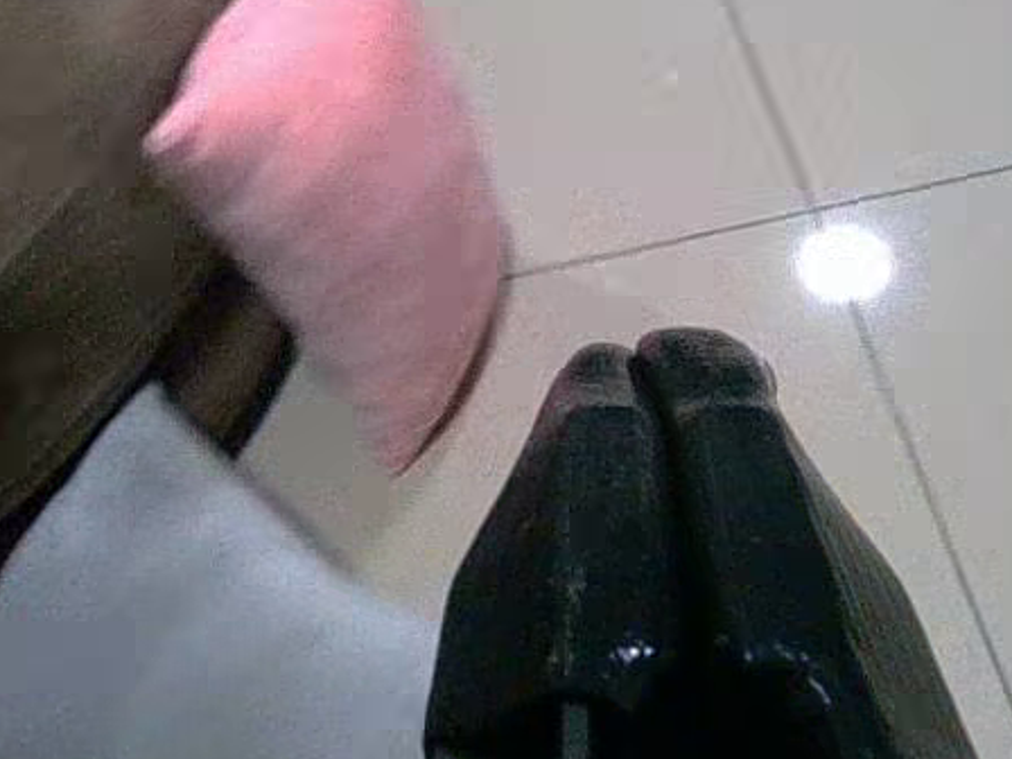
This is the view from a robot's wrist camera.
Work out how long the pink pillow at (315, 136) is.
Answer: 31.5 cm
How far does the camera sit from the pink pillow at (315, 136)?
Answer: 56.0 cm
